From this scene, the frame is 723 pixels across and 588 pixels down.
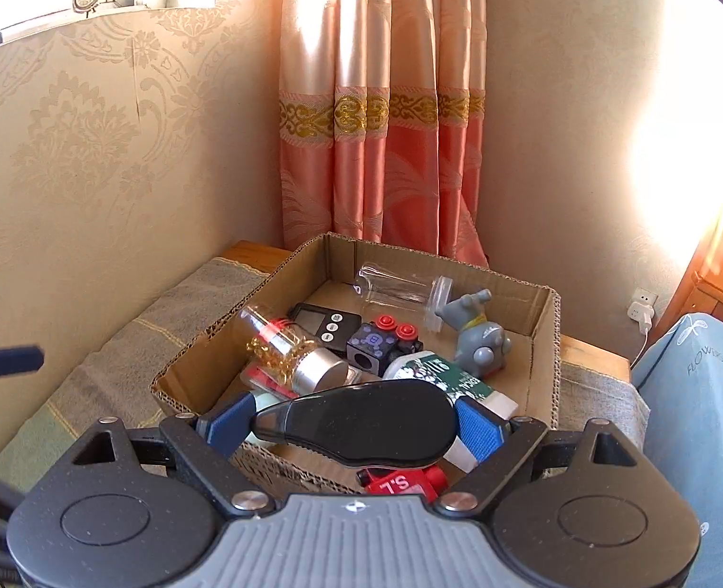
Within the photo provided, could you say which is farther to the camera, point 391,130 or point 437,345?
point 391,130

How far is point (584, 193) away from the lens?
80.1 cm

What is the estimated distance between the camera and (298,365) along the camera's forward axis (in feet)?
0.780

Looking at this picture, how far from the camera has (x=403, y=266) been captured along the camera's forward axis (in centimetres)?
35.9

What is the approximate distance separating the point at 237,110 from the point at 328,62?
0.471 feet

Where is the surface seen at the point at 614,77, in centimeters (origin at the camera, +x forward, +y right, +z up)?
(59.1, 63.8, 56.2)

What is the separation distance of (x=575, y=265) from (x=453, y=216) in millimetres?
490

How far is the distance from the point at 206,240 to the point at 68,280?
0.215 m

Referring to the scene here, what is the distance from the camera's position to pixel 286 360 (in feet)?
0.807

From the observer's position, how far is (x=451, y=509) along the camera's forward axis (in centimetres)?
5.2

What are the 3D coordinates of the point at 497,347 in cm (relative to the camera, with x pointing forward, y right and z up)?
(27.0, 11.1, -4.3)

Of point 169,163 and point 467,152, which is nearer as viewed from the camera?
point 169,163

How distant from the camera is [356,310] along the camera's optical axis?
36.7cm

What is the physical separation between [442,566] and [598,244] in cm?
106.8

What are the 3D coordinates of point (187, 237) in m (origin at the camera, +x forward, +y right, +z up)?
(0.433, -0.234, 0.079)

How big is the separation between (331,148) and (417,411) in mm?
434

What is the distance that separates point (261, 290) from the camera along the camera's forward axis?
0.300m

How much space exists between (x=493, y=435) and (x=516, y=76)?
0.940 m

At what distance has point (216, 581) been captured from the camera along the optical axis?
3.3 centimetres

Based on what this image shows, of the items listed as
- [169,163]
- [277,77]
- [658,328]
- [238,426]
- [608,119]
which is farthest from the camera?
[658,328]

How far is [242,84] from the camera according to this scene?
415 mm

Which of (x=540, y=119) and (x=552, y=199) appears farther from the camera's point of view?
(x=552, y=199)

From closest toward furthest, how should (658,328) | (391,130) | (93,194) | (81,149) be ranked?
(81,149)
(93,194)
(391,130)
(658,328)
